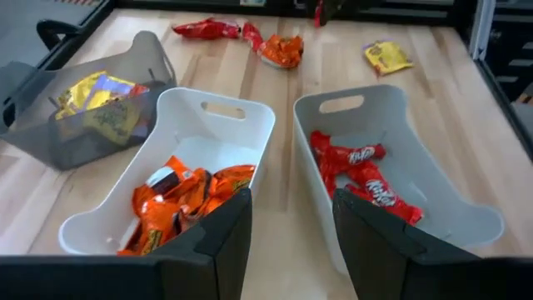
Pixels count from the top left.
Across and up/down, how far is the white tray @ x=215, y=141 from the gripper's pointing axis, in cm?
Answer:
Left 8.3 centimetres and down 5.4 centimetres
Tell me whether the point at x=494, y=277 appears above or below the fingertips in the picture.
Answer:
Below
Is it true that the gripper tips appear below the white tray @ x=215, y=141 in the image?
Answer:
Yes
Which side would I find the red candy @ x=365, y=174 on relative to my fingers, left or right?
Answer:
Right
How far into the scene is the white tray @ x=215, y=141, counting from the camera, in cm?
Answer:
Approximately 36.2 centimetres
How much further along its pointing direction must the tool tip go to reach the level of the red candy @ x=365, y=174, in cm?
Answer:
Approximately 19.2 centimetres
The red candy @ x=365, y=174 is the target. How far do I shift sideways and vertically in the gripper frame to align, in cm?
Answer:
Right 10.2 centimetres and down 7.7 centimetres
